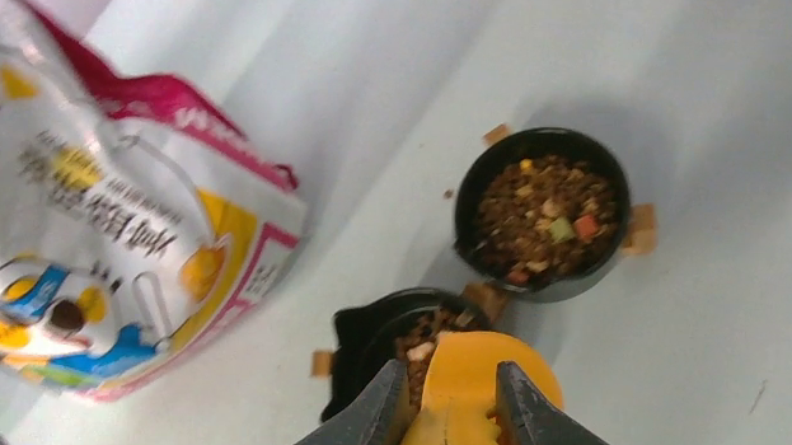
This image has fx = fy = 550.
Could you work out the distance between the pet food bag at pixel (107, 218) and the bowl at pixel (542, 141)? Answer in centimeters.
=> 29.4 cm
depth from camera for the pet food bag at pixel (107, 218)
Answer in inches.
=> 12.7 in
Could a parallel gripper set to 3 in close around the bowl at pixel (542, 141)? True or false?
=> false
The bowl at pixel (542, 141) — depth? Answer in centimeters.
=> 40.9 cm
